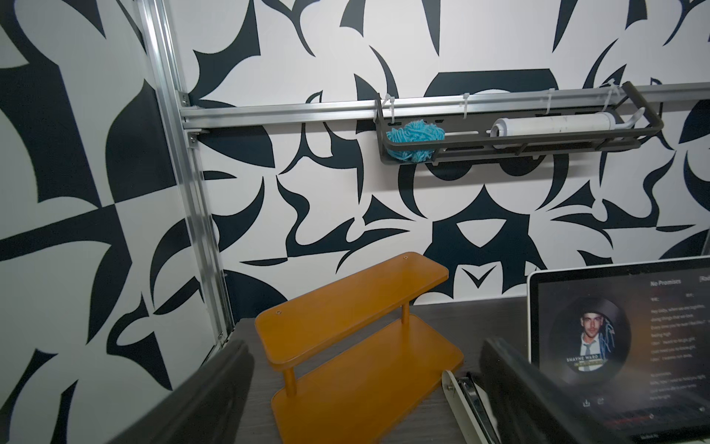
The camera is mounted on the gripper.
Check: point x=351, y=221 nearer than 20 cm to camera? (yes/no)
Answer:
No.
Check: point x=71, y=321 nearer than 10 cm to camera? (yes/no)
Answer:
No.
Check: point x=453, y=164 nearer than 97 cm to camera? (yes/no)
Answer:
Yes.
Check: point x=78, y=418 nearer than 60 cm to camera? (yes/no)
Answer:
Yes.
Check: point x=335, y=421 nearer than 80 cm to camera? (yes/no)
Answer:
Yes.
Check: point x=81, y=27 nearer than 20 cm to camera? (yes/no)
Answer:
No.
